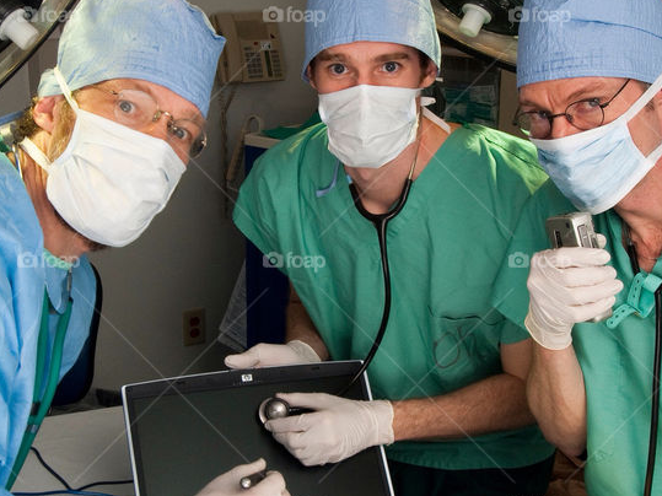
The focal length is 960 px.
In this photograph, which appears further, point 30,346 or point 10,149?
point 10,149

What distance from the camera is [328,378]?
4.89ft

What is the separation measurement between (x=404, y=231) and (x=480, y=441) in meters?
0.38

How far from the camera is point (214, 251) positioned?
3469 mm

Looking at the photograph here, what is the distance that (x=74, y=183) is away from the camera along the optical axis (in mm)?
1168

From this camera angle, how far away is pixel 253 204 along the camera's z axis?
182cm

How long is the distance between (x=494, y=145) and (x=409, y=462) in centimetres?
57

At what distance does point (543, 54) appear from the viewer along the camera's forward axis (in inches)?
48.1

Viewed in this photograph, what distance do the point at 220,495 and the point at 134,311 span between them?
2.31m

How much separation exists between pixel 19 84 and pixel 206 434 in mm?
1845

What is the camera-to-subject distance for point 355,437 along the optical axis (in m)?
1.38

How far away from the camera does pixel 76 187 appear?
1.17 metres

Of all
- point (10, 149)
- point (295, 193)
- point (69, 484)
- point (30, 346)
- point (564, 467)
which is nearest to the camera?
point (30, 346)

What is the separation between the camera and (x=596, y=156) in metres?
1.22

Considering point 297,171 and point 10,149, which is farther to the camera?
point 297,171

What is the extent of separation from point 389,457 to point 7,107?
1732 mm

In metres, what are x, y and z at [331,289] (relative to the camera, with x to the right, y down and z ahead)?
(0.00, 0.08, 1.76)

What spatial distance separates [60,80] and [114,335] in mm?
2202

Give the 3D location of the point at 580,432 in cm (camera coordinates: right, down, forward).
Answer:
(36, 26, 139)

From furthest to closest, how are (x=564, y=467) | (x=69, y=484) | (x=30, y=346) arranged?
(x=564, y=467) > (x=69, y=484) > (x=30, y=346)

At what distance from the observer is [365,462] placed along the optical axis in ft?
4.57

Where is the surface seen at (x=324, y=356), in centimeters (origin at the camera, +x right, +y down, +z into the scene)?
(-1, 20, 179)

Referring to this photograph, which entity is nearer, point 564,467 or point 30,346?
point 30,346
